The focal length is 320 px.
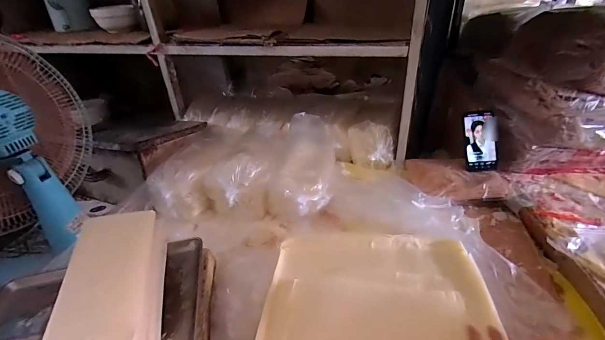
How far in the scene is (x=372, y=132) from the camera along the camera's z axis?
35.72 inches

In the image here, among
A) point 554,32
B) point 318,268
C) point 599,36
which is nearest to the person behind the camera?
point 318,268

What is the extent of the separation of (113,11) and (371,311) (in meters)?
1.285

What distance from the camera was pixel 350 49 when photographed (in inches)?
31.18

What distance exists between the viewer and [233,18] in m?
1.240

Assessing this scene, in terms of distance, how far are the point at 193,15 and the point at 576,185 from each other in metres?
1.323

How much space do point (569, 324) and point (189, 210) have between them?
2.496 feet

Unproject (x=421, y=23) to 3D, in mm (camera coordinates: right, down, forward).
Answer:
(269, -331, 712)

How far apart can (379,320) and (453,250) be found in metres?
0.218

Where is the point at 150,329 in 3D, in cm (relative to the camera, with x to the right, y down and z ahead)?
(-19.1, 19.9, 39.5)

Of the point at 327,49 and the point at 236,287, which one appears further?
the point at 327,49

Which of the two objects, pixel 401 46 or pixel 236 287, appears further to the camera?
pixel 401 46

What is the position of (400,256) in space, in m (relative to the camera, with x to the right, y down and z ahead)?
(0.185, 0.163, 0.592)

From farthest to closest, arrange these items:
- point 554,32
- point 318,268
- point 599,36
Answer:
point 554,32
point 599,36
point 318,268

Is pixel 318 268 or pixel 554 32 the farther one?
pixel 554 32

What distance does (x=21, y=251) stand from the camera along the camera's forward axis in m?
0.691

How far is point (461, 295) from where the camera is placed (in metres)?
0.502

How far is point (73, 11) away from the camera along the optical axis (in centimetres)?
118.4

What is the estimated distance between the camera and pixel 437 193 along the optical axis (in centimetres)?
76.3

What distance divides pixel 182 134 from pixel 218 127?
117 millimetres

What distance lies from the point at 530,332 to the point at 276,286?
40.6 centimetres

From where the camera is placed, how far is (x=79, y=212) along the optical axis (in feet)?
2.227

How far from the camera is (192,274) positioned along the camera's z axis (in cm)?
52.2
